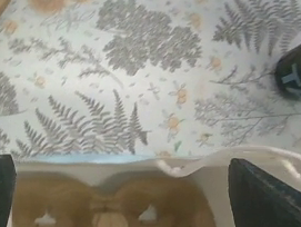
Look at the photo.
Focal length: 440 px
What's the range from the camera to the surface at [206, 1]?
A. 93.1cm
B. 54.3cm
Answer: B. 54.3cm
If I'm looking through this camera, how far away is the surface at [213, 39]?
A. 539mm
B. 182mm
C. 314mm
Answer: A. 539mm
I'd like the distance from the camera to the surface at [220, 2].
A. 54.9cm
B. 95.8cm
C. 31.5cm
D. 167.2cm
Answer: A. 54.9cm
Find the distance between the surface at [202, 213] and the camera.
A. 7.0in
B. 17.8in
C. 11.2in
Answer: B. 17.8in
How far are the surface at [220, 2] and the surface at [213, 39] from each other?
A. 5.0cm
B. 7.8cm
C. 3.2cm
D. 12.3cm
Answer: A. 5.0cm
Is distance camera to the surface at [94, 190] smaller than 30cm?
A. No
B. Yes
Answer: A. No
